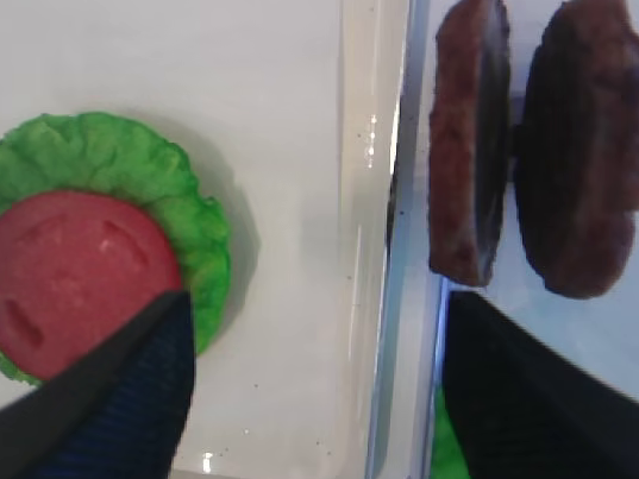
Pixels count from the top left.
Q1. i need the depth for the meat patties at pixel (537, 145)
I need it in cm. Roughly is fine. Answer in a sentence.
A1. The distance between the lens and the meat patties at pixel (537, 145) is 19 cm.

Q2. In the actual world, the meat patties at pixel (537, 145) is how far from point (403, 200)? I need it in cm. Roughly is fine. Answer in a sentence.
A2. The distance separating the meat patties at pixel (537, 145) and point (403, 200) is roughly 6 cm.

Q3. Compare the depth of point (243, 426) and point (180, 239). Which is farther? Answer in a sentence.
A3. In terms of distance to the camera, between point (243, 426) and point (180, 239) the larger belongs to point (243, 426).

Q4. Say which is nearer to the lens: point (632, 140) or point (24, 140). Answer in a sentence.
A4. In this photo, of point (632, 140) and point (24, 140), the one closer to the camera is point (632, 140).

Q5. Can you tell how far point (225, 312) is from the camera? I need it in cm. Roughly is fine. Answer in a sentence.
A5. In camera coordinates, point (225, 312) has a depth of 26 cm.

Q6. Depth of point (403, 200) from the viewer? I need it in cm. Roughly is fine. Answer in a sentence.
A6. In camera coordinates, point (403, 200) has a depth of 24 cm.

